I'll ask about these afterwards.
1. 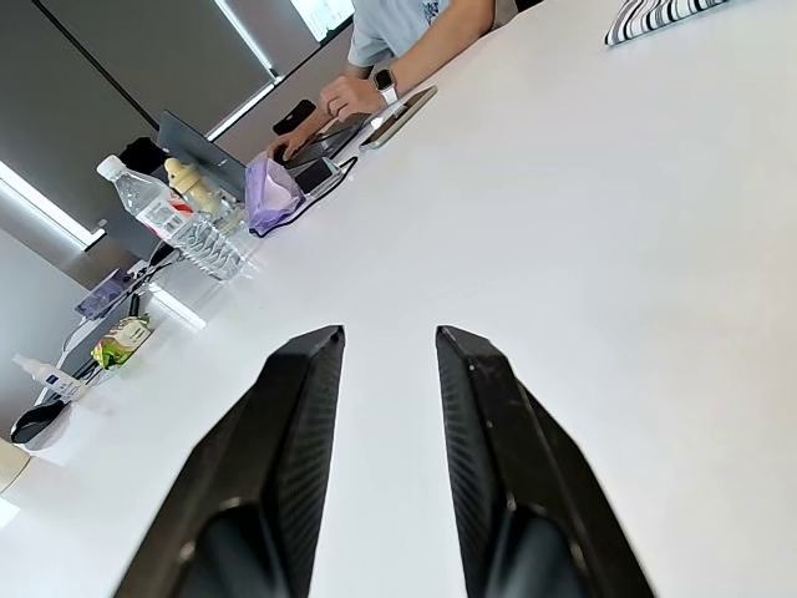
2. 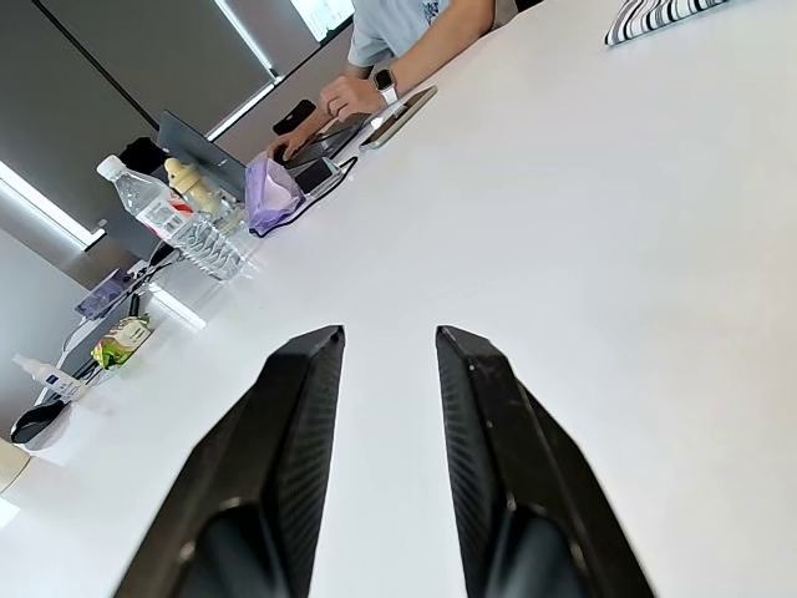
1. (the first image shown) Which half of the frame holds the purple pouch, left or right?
left
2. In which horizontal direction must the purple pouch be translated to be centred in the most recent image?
right
